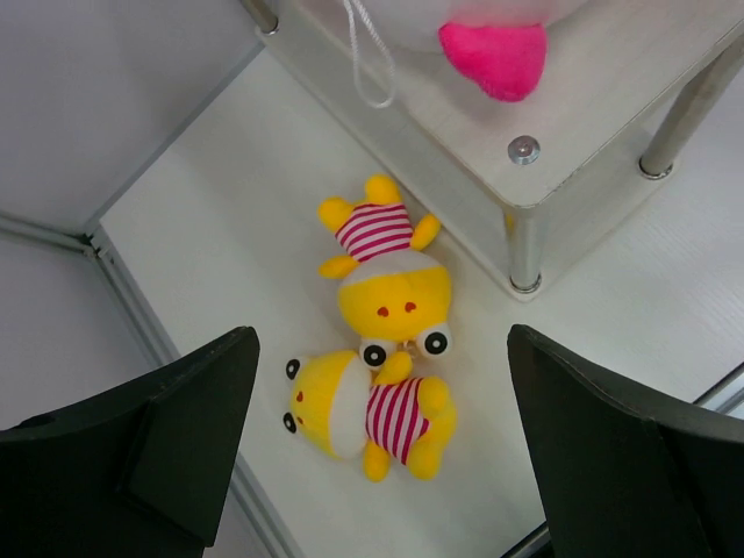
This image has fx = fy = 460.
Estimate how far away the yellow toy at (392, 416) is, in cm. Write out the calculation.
Physical size ≈ 17.3 cm
Opposite edges: (290, 412), (456, 419)
Apparent size = √((456 − 290)² + (419 − 412)²) = 166 px
Distance = focal length × physical size ÷ apparent size = 460 × 17.3 ÷ 166 = 47.9 cm
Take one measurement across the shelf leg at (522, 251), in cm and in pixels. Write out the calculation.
Physical size ≈ 2.3 cm
Opposite edges: (509, 251), (542, 251)
Apparent size = 542 − 509 = 33 px
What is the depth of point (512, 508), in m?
0.464
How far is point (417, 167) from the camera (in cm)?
49.4
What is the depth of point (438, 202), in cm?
48.0
